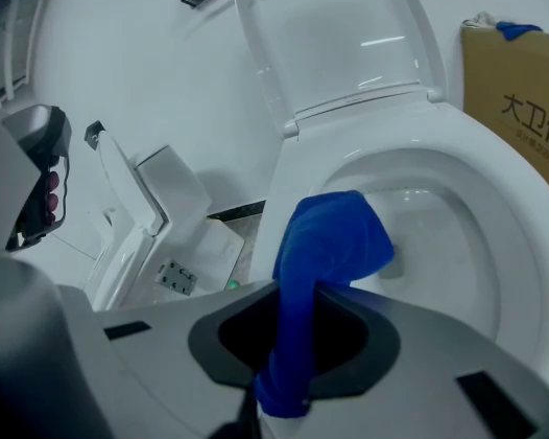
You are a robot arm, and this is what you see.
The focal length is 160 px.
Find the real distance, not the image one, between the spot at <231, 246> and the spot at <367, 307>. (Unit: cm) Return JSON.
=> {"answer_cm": 83.1}
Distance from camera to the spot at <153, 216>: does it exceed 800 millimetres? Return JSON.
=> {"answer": false}
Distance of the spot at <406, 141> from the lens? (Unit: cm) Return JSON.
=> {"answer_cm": 17.5}
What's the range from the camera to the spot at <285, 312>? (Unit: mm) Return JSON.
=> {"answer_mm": 96}
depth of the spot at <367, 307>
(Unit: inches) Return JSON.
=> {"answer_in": 2.5}
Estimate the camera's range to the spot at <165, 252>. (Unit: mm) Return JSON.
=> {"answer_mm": 525}
